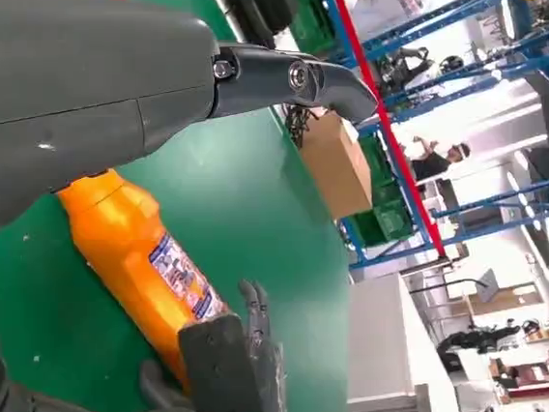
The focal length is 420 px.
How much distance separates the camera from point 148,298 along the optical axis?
35.2 cm

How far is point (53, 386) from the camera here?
0.975ft

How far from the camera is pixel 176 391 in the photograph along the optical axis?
38.4 centimetres

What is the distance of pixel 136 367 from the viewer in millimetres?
369

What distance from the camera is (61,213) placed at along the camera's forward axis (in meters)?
0.348

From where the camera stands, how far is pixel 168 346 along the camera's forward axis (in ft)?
1.199

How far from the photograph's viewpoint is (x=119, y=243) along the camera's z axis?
0.336 meters

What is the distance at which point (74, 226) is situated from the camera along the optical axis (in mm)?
335

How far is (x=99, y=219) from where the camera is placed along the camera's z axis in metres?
0.332
